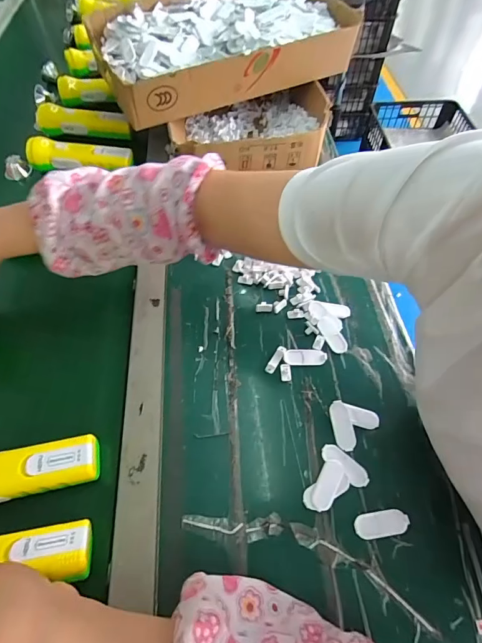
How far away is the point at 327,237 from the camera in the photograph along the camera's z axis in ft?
0.935

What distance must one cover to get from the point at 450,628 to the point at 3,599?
34.1 cm

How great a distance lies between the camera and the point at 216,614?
24.0 cm

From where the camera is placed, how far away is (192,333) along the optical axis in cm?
44.9

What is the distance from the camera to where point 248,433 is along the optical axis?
0.383 metres

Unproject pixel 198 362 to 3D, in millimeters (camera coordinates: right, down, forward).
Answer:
(-50, 49, 427)

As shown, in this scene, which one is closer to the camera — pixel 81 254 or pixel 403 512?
pixel 403 512

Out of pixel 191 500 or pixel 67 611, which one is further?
pixel 191 500

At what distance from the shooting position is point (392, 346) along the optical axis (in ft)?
1.453

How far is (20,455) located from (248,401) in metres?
0.228

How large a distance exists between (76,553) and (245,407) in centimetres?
19.8

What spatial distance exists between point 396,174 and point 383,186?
0.035 ft

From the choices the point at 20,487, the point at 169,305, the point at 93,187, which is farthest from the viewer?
the point at 169,305

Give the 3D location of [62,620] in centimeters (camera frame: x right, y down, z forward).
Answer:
(-11.3, 18.9, 23.0)

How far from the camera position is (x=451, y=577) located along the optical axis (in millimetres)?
318

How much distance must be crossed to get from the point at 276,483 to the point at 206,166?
12.51 inches

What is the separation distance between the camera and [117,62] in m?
0.573

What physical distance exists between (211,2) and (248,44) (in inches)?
5.81

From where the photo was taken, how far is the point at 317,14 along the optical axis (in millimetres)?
640

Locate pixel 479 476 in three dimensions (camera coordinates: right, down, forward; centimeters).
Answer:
(18.5, 12.1, 28.2)

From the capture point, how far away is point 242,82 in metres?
0.581

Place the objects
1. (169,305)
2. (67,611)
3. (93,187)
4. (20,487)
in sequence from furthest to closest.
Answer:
(169,305) → (93,187) → (20,487) → (67,611)

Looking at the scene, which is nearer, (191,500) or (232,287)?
(191,500)
